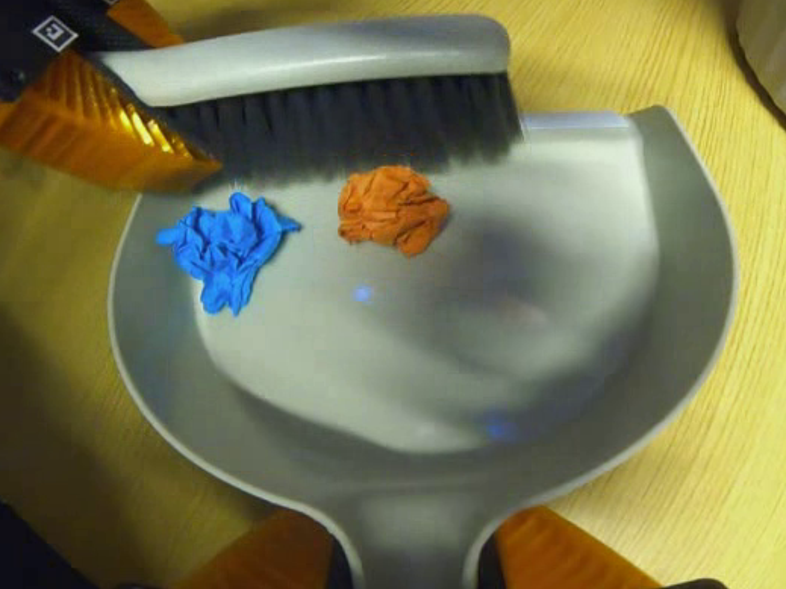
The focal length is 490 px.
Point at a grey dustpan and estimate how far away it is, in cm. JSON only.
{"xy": [486, 327], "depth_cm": 15.2}
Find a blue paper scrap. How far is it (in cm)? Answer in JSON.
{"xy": [226, 241], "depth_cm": 16.6}
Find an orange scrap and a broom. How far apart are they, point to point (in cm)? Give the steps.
Orange scrap: at (391, 206), depth ~ 16.3 cm
Broom: at (333, 91), depth ~ 14.2 cm
Offset across the image ~ 4.3 cm
Depth offset = 16.3 - 14.2 = 2.1 cm
Total distance = sqrt(offset across the image**2 + depth offset**2) = sqrt(4.3**2 + 2.1**2) = 4.8 cm
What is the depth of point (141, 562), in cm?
14.4
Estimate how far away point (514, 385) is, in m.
0.145
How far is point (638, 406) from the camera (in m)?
0.118
